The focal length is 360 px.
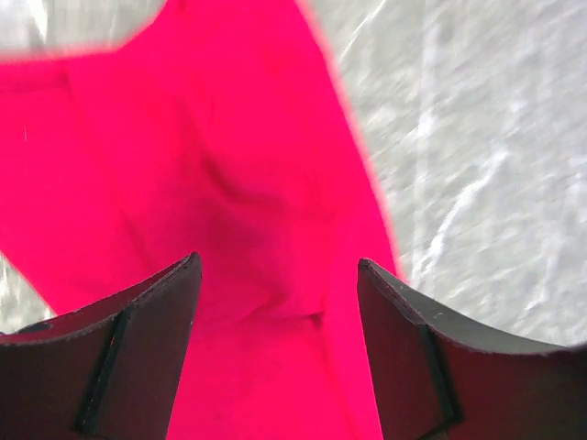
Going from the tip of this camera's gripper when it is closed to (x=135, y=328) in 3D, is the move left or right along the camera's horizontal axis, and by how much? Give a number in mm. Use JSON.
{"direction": "left", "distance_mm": 33}

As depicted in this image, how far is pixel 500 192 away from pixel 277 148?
28.2 cm

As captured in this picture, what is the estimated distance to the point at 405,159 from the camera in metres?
0.327

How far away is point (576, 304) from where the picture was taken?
0.491m

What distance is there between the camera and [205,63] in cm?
23.3

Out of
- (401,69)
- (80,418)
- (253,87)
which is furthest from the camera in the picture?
(401,69)

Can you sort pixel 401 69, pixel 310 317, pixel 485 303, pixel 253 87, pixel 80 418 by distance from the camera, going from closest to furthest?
pixel 80 418, pixel 253 87, pixel 310 317, pixel 401 69, pixel 485 303

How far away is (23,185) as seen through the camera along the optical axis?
190 mm

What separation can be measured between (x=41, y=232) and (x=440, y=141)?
0.333m

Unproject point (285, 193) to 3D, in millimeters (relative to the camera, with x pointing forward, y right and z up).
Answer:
(262, -5, 21)

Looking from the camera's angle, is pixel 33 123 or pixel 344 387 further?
pixel 344 387

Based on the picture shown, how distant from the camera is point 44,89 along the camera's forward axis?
195mm

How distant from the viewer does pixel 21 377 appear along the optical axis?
0.053 meters

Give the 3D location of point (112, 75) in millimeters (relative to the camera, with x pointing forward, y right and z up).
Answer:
(210, -106, 87)

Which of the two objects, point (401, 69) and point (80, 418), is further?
point (401, 69)

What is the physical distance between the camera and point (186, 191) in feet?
0.762

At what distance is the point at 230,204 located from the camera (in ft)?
0.803

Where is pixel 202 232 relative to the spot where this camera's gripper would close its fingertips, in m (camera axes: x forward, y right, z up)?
(0.089, -0.054, 0.011)

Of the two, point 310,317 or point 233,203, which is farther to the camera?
point 310,317

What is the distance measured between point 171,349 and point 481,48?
0.421m

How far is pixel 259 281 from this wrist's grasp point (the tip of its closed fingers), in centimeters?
11.0

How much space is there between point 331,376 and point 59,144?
0.812 ft

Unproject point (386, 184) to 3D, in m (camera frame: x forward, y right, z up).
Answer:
(0.317, 0.083, 0.033)

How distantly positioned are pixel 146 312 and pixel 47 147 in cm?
15.2

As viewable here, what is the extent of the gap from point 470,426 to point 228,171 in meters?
0.206

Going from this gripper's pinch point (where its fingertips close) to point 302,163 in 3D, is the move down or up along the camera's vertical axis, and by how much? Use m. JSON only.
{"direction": "up", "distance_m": 0.062}

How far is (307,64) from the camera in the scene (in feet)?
0.887
